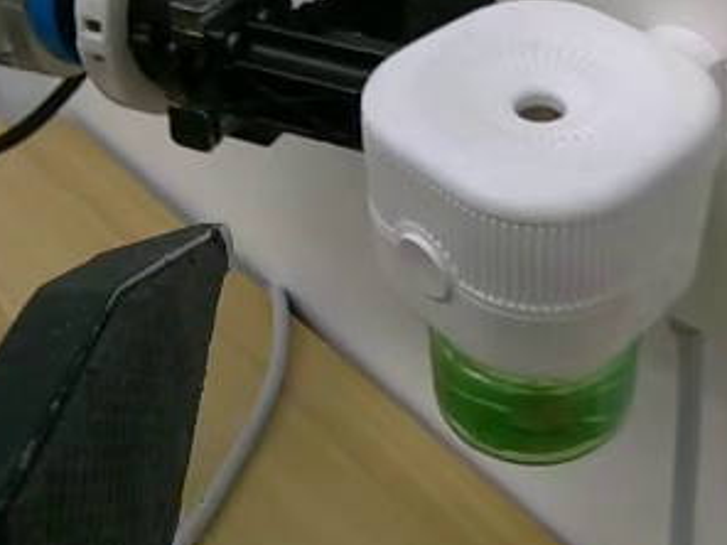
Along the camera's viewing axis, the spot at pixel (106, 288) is 0.083m out.
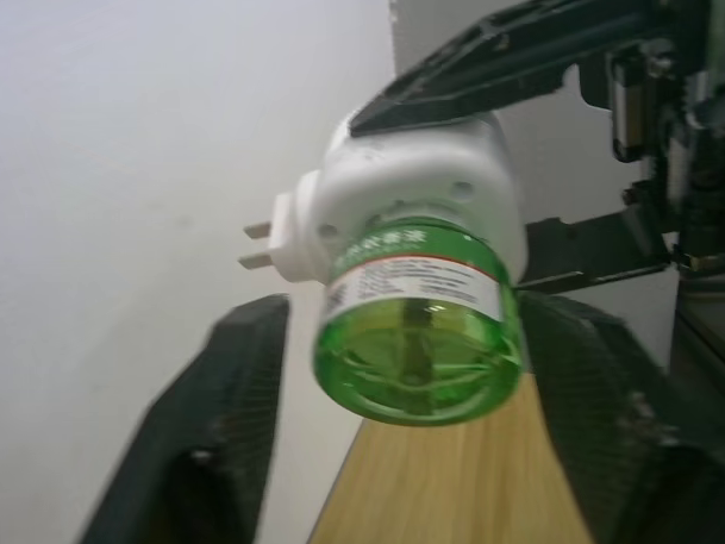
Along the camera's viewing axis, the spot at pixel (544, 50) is 0.092m out.
